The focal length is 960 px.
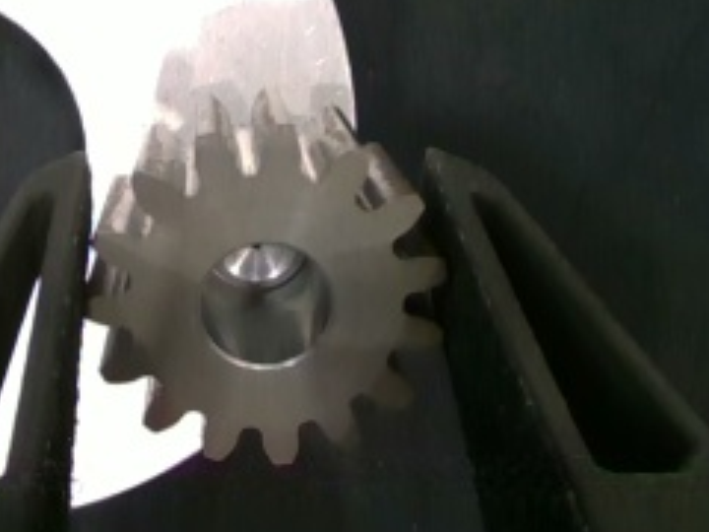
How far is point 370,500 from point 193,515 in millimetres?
33

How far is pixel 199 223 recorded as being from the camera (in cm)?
10.3

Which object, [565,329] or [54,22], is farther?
[54,22]

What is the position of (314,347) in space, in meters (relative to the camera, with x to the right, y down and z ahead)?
(-0.005, 0.009, 0.110)

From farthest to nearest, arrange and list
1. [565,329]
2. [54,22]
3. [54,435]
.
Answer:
[54,22], [565,329], [54,435]

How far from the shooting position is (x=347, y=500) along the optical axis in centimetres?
18.2

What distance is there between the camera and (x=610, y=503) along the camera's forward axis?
0.258 ft

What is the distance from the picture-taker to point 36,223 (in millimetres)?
102

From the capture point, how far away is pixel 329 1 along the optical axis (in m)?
0.148

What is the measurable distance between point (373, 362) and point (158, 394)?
0.082ft

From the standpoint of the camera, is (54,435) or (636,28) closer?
(54,435)

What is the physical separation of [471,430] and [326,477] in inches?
3.19

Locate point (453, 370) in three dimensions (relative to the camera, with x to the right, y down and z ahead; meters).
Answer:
(0.010, 0.011, 0.109)

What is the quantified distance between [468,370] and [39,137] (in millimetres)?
89

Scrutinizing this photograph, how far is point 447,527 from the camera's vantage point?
18.5 cm

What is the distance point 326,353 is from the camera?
0.360 feet

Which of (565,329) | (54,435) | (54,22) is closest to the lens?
(54,435)

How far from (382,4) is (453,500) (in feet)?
0.294

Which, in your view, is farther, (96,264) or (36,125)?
(36,125)

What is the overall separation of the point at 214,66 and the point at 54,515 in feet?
0.290

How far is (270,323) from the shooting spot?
115 mm

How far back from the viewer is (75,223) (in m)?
0.100

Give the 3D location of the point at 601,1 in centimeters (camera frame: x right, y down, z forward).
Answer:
(3.7, -4.2, 15.8)
